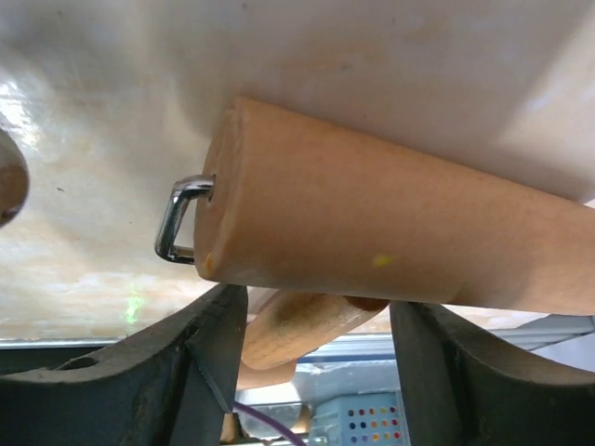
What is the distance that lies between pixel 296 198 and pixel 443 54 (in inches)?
1.33

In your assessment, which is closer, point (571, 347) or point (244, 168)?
point (244, 168)

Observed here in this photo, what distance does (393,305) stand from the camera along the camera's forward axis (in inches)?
5.30

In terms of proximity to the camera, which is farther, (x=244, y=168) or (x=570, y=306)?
(x=570, y=306)

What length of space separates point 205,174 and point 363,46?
0.132ft

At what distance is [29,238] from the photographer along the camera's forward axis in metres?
0.114

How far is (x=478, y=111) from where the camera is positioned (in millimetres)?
76

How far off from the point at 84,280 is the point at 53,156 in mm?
73

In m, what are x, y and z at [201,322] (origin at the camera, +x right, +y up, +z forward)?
(-0.023, -0.024, 0.099)

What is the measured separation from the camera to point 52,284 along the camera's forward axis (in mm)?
146

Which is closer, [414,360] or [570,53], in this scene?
[570,53]

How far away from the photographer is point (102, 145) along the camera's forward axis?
82 millimetres

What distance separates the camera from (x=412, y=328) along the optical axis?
108 millimetres

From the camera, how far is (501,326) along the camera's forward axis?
10.16 inches

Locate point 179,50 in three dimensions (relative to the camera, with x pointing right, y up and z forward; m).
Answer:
(-0.018, 0.026, 0.063)

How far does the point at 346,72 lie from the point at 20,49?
4.9 cm

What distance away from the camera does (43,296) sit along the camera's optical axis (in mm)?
157

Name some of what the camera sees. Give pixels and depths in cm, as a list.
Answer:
- wooden rolling pin [415,232]: 7.4 cm
